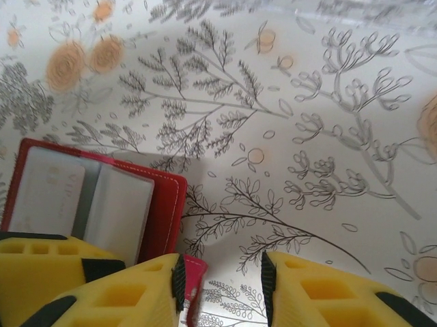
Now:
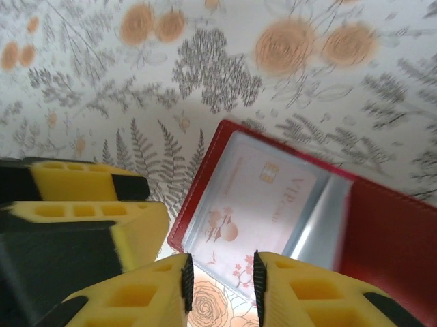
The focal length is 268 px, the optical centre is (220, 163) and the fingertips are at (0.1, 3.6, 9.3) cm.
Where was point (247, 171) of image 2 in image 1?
[38, 179]
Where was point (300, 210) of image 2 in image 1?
[77, 201]
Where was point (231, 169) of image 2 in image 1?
[26, 182]
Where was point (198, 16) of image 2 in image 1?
[4, 55]
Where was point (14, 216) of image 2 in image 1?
out of view
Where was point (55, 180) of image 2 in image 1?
out of view
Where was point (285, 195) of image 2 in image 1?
[65, 191]
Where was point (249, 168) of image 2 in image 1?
[39, 176]
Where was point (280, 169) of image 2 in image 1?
[59, 170]
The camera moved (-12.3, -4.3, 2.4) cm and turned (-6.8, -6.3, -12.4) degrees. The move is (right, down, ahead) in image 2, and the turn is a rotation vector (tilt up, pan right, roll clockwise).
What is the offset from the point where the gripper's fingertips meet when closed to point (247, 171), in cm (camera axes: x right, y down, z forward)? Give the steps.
Match in image 1: (38, 179)
Lens distortion: small
Without the rotation = (38, 179) rotated by (6.8, 6.3, 12.4) degrees = (81, 113)
Shift in x = 81 - 247 = -166 px
Pixels from centre = 81 - 220 = -139 px
Depth = (focal length * move right - pixels from centre * move ahead) / shift = (268 * (-12.3) - (-139) * 2.4) / (-166) = (-3296.4 - (-333.6)) / (-166) = -2962.8 / (-166) = 17.8 cm
Right of the camera = (x - centre x) * depth / focal length = (247 - 220) * 17.8 / 268 = 1.8 cm
Down from the camera = (y - centre y) * depth / focal length = (171 - 163) * 17.8 / 268 = 0.5 cm
From the fingertips = (right, down, depth) - fingertips = (1.8, 0.5, 17.8) - (0.1, 3.6, 9.3) = (1.7, -3.1, 8.5) cm
Would closing now pinch that exact spot? no
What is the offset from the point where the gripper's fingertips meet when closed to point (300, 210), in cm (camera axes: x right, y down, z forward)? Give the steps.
Match in image 1: (77, 201)
Lens distortion: small
Without the rotation = (77, 201) rotated by (6.8, 6.3, 12.4) degrees = (112, 141)
Shift in x = 112 - 300 = -188 px
Pixels from centre = 112 - 220 = -108 px
Depth = (focal length * move right - pixels from centre * move ahead) / shift = (268 * (-12.3) - (-108) * 2.4) / (-188) = (-3296.4 - (-259.2)) / (-188) = -3037.2 / (-188) = 16.2 cm
Right of the camera = (x - centre x) * depth / focal length = (300 - 220) * 16.2 / 268 = 4.8 cm
Down from the camera = (y - centre y) * depth / focal length = (210 - 163) * 16.2 / 268 = 2.8 cm
From the fingertips = (right, down, depth) - fingertips = (4.8, 2.8, 16.2) - (0.1, 3.6, 9.3) = (4.7, -0.8, 6.9) cm
Would closing now pinch that exact spot? no
